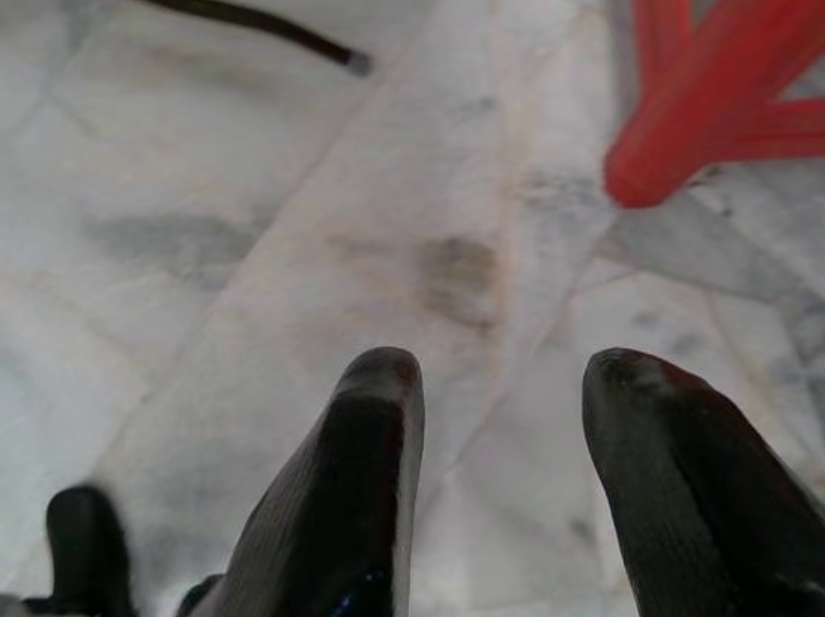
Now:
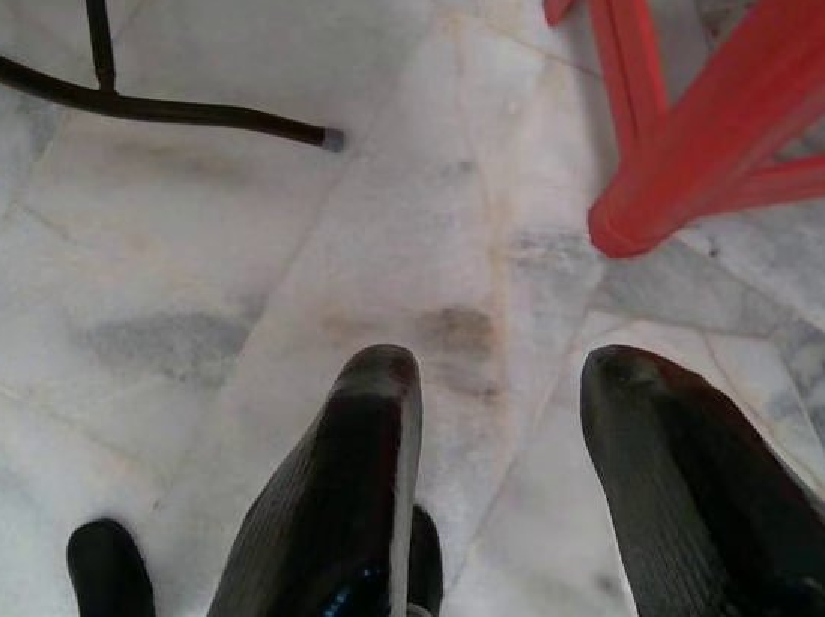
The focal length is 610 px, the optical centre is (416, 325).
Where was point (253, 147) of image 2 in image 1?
[280, 64]
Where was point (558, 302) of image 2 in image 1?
[564, 244]
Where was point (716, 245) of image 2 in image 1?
[730, 206]
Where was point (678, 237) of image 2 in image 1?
[692, 194]
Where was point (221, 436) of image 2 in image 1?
[216, 337]
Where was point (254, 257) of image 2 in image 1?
[269, 169]
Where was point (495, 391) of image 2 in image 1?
[491, 324]
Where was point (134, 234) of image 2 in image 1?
[156, 136]
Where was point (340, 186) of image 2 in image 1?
[361, 110]
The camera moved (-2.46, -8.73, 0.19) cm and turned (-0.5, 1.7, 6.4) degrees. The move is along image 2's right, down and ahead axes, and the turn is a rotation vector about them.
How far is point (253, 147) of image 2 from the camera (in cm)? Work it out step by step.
In image 1: (280, 64)
Lens distortion: small
Without the rotation = (280, 64) rotated by (0.5, -1.7, -6.4) degrees = (231, 74)
Shift in y = 74 - 147 = -73 px
Pixels from centre = 74 - 325 = -251 px
Depth = (focal length * move down - pixels from centre * move ahead) / shift = (610 * (-8.73) - (-251) * 0.19) / (-73) = (-5325.3 - (-47.69)) / (-73) = -5277.61 / (-73) = 72.3 cm
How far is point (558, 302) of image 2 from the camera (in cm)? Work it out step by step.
In image 1: (564, 244)
Lens distortion: small
Without the rotation = (564, 244) rotated by (0.5, -1.7, -6.4) degrees = (535, 224)
Shift in y = 224 - 302 = -78 px
Pixels from centre = 224 - 325 = -101 px
Depth = (focal length * move down - pixels from centre * move ahead) / shift = (610 * (-8.73) - (-101) * 0.19) / (-78) = (-5325.3 - (-19.19)) / (-78) = -5306.11 / (-78) = 68.0 cm
